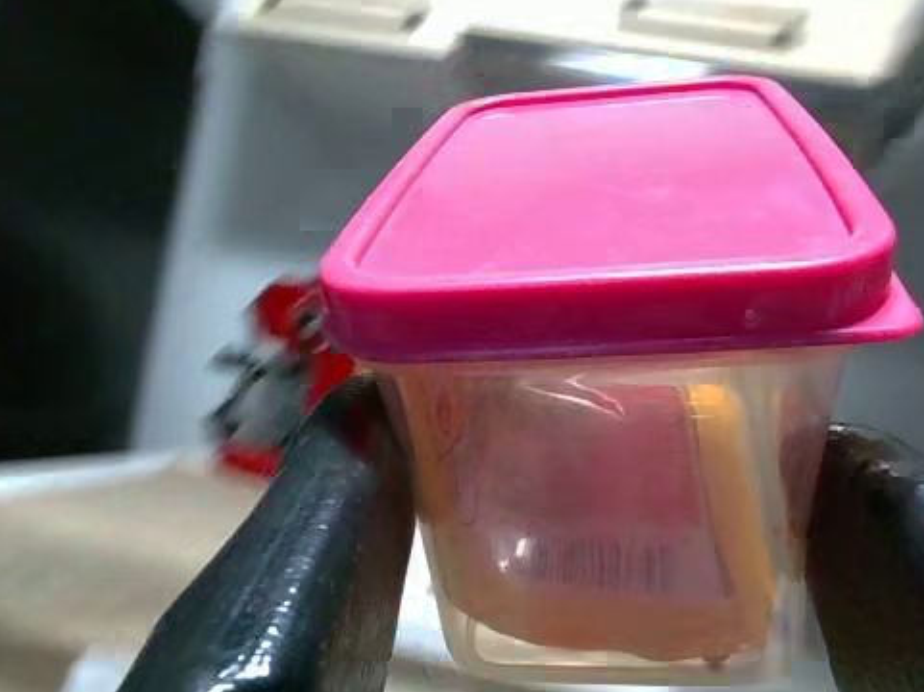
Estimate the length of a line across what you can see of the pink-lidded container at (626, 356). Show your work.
Physical size ≈ 10.1 cm
Endpoints: (606, 89), (651, 683)
Size in pixels = sqrt((651 - 606)^2 + (683 - 89)^2) = 596 px
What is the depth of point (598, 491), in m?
0.092
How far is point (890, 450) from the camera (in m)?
0.083
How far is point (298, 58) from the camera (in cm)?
98.8
